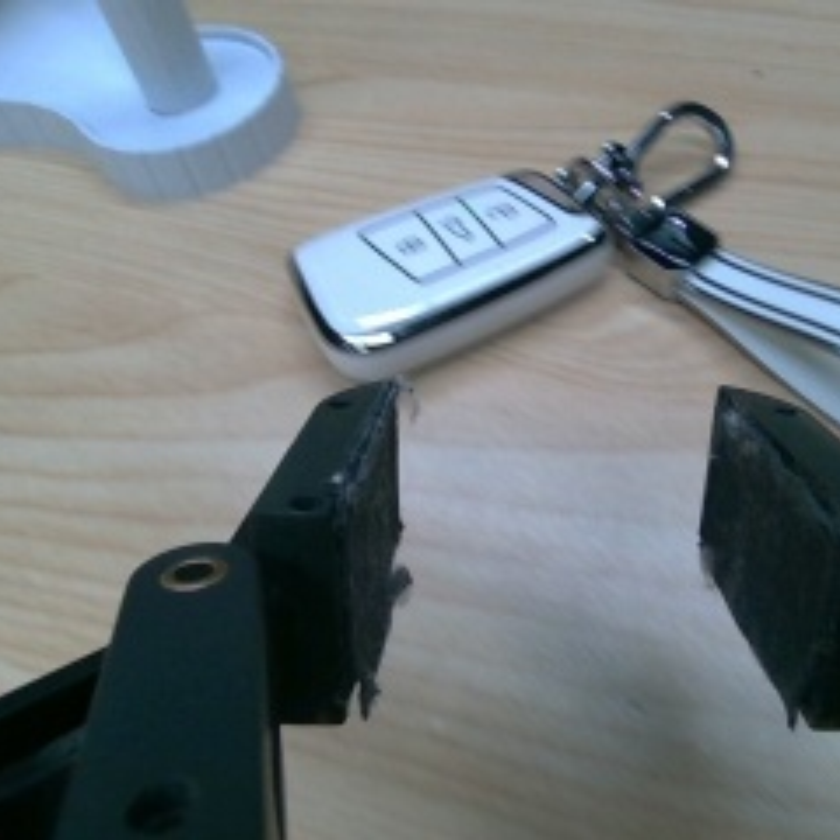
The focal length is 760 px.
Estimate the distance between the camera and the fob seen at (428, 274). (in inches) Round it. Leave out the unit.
6

